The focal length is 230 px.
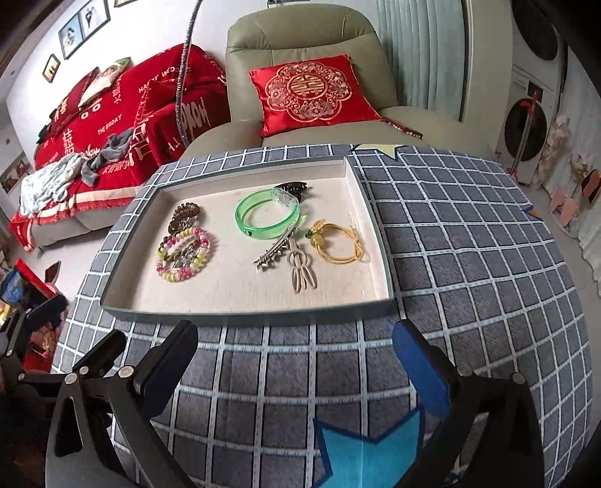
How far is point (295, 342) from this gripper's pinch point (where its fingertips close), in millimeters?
61

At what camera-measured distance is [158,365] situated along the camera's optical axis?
0.225 ft

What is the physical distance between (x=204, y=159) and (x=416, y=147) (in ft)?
1.352

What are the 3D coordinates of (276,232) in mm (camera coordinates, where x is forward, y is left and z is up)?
(243, 19, 25)

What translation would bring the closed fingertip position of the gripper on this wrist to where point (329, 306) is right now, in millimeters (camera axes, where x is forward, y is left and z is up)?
(29, -23, 1)

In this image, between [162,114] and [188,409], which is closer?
[188,409]

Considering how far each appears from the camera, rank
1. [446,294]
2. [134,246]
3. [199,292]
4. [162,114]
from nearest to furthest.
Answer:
[446,294], [199,292], [134,246], [162,114]

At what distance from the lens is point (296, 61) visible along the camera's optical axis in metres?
0.733

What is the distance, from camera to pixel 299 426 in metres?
0.137

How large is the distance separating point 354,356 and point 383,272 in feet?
0.236

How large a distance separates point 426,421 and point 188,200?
0.396m

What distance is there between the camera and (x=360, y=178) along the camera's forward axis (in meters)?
0.304

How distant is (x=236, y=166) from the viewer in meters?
0.382

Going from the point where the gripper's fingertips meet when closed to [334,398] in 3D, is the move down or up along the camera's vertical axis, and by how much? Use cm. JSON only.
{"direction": "down", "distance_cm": 6.9}

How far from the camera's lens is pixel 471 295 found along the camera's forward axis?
177 millimetres

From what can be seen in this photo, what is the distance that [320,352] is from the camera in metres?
0.172

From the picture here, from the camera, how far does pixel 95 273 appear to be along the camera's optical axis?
265 millimetres

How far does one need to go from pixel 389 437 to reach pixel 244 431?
0.109 metres

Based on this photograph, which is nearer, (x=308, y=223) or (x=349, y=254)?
(x=349, y=254)

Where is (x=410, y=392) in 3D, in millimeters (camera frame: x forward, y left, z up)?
(139, -89, -105)

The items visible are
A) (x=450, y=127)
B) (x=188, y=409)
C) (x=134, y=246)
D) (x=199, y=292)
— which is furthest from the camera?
(x=450, y=127)

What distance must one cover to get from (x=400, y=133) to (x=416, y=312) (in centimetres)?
60.0

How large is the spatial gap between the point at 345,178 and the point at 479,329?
25.0 centimetres

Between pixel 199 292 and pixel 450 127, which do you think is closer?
pixel 199 292

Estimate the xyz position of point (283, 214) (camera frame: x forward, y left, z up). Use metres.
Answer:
(0.270, 0.013, 0.049)

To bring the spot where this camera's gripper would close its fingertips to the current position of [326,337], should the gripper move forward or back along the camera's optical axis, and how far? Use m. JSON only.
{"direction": "forward", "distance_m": 0.050}

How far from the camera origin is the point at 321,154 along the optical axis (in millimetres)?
365
